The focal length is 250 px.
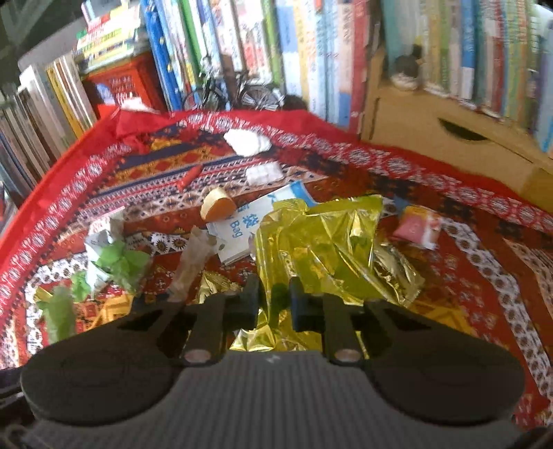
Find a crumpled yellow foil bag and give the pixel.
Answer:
(321, 241)

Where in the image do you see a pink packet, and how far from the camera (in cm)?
[416,227], 21.6 cm

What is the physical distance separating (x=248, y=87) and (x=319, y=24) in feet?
0.497

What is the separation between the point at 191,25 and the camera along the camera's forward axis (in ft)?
0.976

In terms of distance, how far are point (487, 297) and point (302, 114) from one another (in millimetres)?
339

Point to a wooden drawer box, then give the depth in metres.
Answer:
[449, 138], 0.253 metres

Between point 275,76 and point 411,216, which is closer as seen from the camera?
point 411,216

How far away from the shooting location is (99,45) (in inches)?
13.16

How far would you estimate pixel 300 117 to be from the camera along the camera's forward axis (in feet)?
1.168

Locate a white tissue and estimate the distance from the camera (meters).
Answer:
(247, 141), 0.325 meters

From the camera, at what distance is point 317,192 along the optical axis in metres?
0.287

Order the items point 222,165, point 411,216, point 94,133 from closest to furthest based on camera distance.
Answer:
point 411,216
point 222,165
point 94,133

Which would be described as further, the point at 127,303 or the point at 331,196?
the point at 331,196

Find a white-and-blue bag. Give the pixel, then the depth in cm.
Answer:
(248, 221), 27.2 cm

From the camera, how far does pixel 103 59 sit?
0.349 meters

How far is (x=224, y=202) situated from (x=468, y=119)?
0.310 m

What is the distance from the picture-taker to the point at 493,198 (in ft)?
0.804

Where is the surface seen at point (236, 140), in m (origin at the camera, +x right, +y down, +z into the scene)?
(-0.048, -0.104, 0.327)

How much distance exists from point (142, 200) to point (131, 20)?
12.31 inches

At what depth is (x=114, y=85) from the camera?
40.9 centimetres

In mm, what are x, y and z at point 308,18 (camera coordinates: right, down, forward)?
(45, -258, 255)

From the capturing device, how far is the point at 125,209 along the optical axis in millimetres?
306
